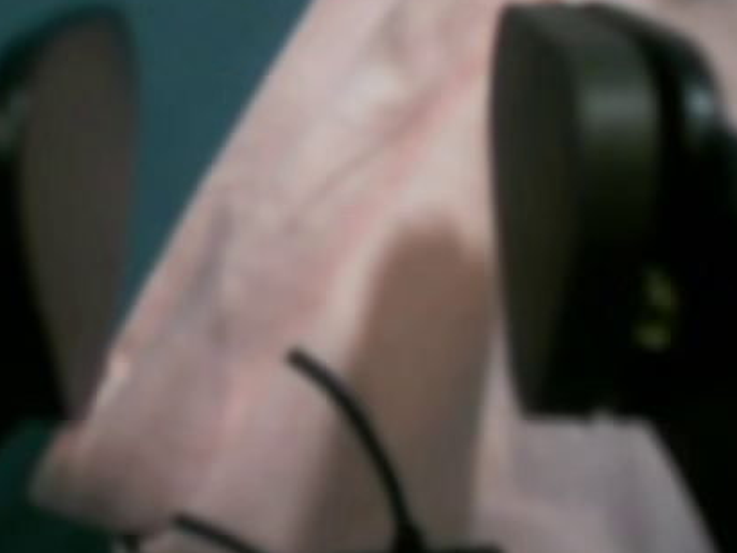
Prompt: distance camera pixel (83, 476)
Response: 137 mm

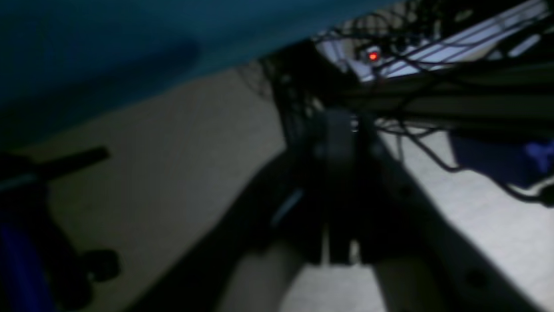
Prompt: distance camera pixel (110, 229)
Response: 1013 mm

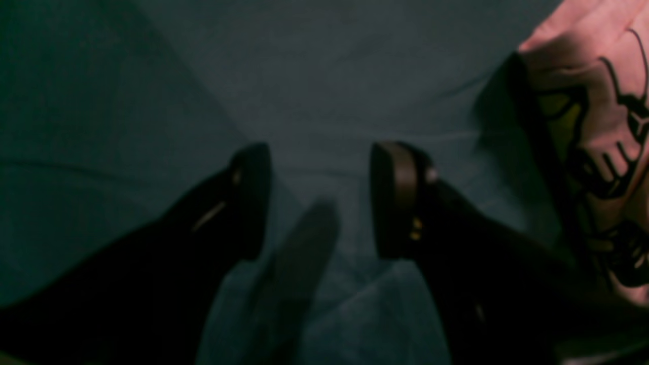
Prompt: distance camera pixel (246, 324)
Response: 155 mm

